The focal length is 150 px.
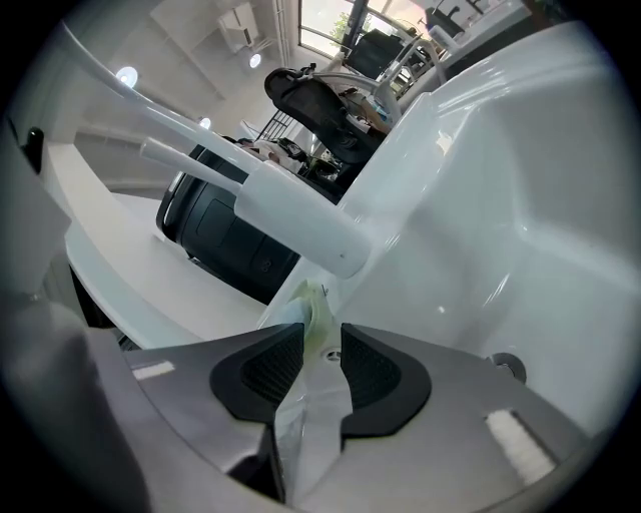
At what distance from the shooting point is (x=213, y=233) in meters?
0.50

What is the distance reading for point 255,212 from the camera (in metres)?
0.11

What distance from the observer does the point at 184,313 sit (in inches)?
11.74

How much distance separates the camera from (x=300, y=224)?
112 mm

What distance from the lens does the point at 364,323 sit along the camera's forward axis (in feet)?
0.41

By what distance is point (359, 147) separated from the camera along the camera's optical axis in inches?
28.91

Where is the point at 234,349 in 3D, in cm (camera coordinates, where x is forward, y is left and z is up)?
(6.2, 4.3, -4.8)

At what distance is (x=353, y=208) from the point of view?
17.1 centimetres

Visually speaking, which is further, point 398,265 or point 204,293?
point 204,293

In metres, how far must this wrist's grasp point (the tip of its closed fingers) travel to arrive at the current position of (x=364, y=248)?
0.07

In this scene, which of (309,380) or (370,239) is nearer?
(370,239)

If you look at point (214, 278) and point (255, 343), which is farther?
point (214, 278)

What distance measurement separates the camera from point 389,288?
117 millimetres

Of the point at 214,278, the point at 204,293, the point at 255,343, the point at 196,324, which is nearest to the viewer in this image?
the point at 255,343

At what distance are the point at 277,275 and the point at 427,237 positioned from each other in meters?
0.53

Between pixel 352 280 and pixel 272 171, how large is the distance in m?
0.11

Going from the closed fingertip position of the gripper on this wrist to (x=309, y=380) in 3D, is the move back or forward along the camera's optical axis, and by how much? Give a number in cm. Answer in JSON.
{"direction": "forward", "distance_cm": 4.2}

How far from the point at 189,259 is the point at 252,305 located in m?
0.32

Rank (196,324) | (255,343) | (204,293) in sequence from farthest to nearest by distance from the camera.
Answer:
(204,293) → (196,324) → (255,343)

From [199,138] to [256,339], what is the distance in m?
0.16

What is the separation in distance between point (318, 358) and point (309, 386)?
5.9 centimetres

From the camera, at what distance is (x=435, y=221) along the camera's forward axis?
101mm

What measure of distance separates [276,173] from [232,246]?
513 millimetres

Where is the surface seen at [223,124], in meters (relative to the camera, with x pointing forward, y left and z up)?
(3.723, 3.322, 4.339)

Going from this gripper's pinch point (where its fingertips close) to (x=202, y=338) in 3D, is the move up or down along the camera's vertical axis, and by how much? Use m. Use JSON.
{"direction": "down", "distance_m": 0.158}

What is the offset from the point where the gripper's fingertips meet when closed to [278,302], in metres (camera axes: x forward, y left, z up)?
(0.103, 0.054, -0.020)

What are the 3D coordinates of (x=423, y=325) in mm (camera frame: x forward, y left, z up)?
(122, -98, -71)
